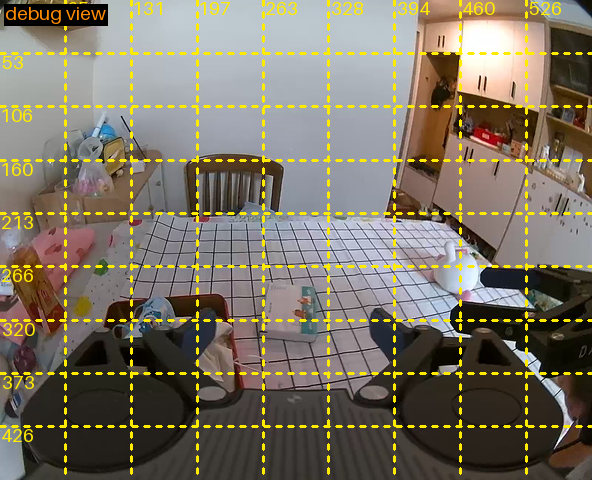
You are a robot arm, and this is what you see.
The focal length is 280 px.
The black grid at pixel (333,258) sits 0.61 meters from the camera.
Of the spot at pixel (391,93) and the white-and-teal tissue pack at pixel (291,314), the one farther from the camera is the spot at pixel (391,93).
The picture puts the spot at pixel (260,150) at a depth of 1.28 meters.
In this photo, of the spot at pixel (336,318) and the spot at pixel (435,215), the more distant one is the spot at pixel (435,215).
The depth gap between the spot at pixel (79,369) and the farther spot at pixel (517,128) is 1.69 meters.
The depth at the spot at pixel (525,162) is 1.56 meters.
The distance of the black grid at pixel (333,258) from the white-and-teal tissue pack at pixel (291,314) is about 0.22 meters.
